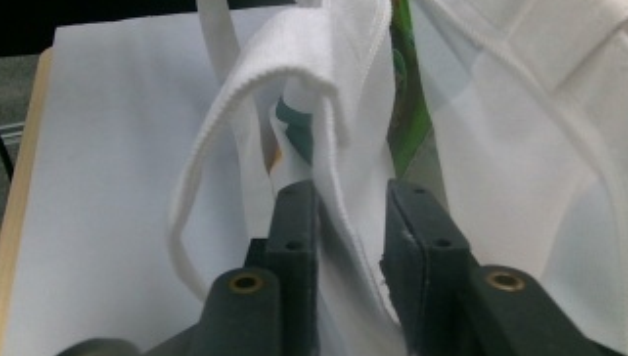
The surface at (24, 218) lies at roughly 0.298 metres from the camera.
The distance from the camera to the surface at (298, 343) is 0.073 metres.
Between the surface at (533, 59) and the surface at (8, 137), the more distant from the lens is the surface at (8, 137).
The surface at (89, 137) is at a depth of 0.346 metres.
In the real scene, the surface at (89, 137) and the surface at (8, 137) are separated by 1.172 metres, point to point.
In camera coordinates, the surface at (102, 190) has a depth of 0.312 metres.
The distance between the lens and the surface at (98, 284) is 0.265 metres.
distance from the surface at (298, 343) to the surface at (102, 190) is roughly 0.284 metres
